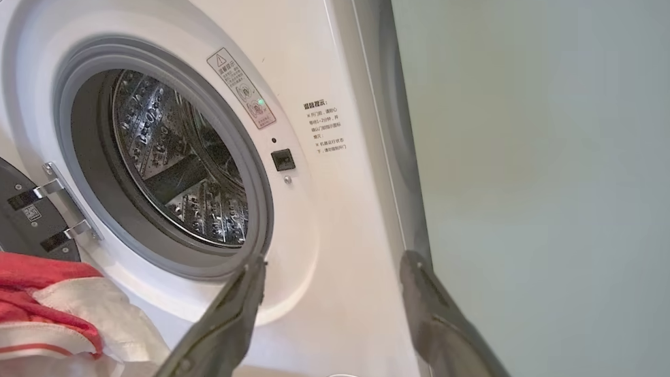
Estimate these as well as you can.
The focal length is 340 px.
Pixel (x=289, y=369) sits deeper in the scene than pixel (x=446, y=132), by 25 centimetres.
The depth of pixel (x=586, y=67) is 23 centimetres.
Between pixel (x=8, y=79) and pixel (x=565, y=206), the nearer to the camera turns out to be pixel (x=565, y=206).
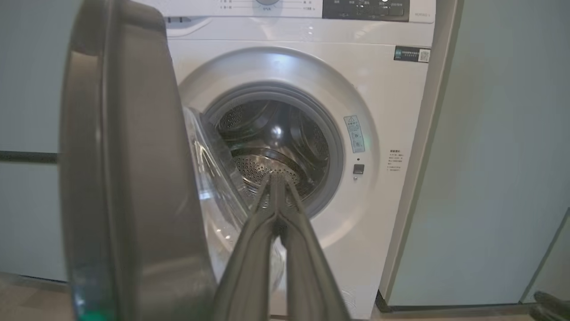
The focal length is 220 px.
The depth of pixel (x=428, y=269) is 54 centimetres.
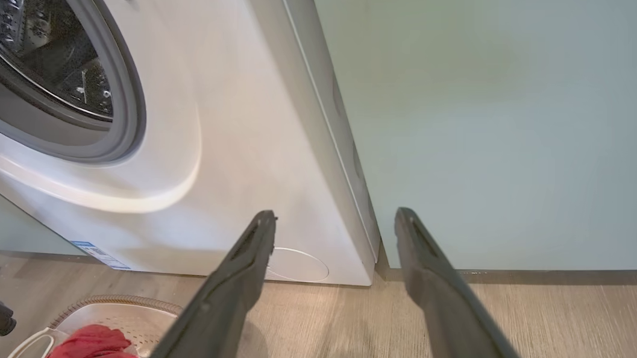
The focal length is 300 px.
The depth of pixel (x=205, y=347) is 6 centimetres.
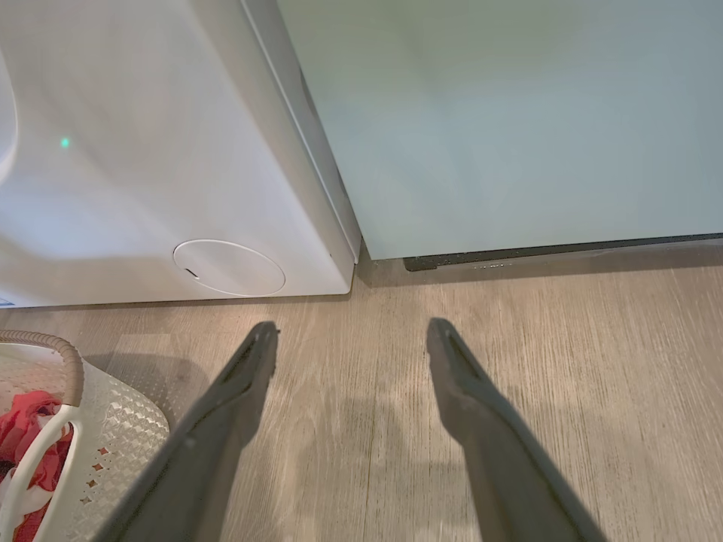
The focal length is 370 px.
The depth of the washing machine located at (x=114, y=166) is 25 centimetres.
